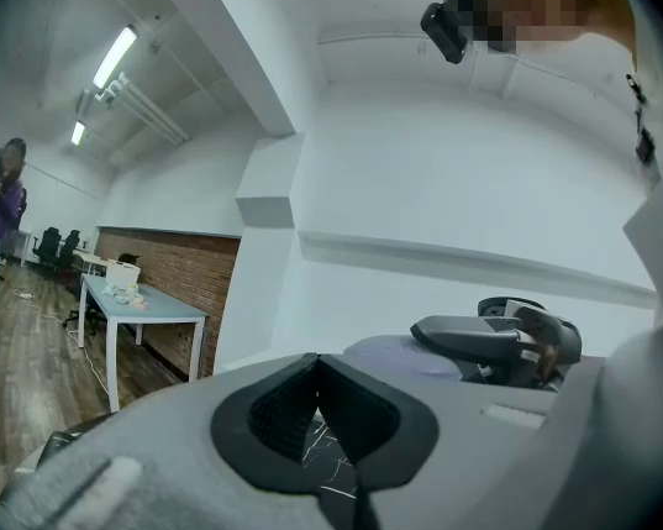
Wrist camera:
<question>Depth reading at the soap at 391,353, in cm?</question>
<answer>8.4</answer>
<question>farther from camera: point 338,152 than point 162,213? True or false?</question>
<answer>false</answer>
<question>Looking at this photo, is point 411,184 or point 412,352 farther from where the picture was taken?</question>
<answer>point 411,184</answer>
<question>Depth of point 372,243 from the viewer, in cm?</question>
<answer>111.2</answer>
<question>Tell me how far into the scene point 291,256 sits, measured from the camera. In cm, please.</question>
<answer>110.4</answer>
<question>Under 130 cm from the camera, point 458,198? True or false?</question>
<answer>true</answer>
